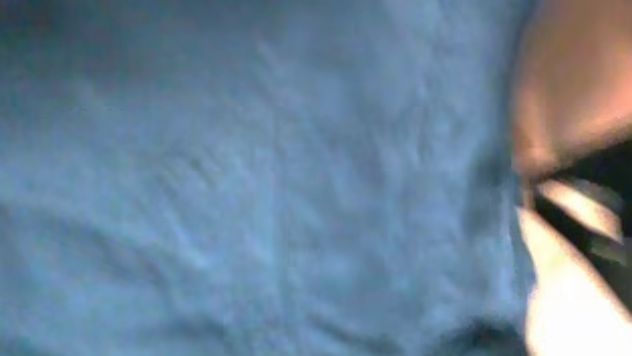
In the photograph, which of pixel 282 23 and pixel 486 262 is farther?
pixel 486 262

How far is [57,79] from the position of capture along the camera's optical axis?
20.3 cm

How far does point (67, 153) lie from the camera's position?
0.208 metres

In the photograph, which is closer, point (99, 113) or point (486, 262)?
point (99, 113)

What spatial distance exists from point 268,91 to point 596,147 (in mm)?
112

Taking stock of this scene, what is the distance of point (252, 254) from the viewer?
234 millimetres

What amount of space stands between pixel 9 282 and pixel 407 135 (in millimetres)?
140

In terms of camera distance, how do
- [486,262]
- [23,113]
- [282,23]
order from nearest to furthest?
[23,113] → [282,23] → [486,262]

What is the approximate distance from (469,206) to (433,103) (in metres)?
0.047

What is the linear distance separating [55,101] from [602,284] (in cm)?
18.0

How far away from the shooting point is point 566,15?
0.266m

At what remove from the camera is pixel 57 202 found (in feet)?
0.686

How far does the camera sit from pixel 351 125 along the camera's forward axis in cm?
23.9

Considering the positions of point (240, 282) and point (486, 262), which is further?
point (486, 262)

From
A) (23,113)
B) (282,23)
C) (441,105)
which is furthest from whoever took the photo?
(441,105)

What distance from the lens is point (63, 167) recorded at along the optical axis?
208 millimetres

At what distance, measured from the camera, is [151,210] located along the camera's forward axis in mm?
220

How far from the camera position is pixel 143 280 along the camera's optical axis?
0.730ft

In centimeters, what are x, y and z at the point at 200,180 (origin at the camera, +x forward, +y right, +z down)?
(22.3, -3.7, 0.1)

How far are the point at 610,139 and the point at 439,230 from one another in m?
0.083

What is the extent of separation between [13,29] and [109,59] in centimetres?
2.5

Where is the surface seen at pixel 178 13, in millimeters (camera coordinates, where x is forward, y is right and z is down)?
(212, -41, -50)

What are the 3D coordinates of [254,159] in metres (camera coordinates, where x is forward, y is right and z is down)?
(0.229, -0.020, -0.006)
